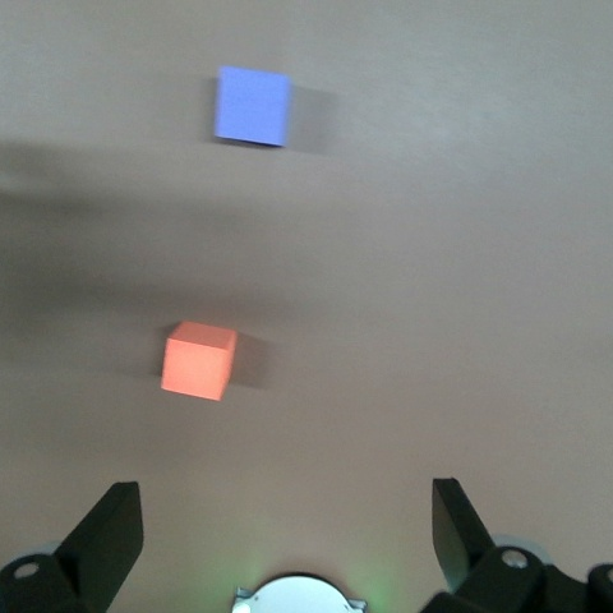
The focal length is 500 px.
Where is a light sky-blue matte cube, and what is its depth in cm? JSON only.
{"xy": [253, 96], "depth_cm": 44.0}
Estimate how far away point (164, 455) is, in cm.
62.9
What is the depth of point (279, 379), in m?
0.594
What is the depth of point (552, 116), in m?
0.496
